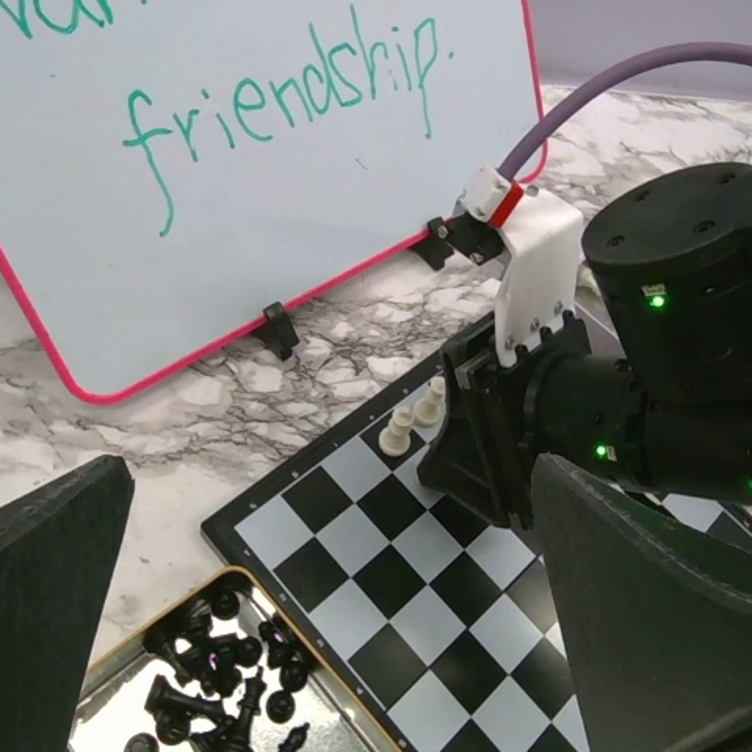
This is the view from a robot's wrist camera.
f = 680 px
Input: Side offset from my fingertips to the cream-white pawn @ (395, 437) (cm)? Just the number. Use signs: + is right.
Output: +2.9
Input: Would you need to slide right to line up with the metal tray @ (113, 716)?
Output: nope
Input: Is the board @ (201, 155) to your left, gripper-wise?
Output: yep
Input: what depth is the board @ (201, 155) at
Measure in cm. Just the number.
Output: 40.1
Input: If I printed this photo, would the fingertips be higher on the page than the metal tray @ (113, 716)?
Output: yep
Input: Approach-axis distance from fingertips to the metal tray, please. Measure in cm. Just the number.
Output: 0.9
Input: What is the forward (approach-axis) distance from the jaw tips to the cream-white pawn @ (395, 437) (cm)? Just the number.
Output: 16.3
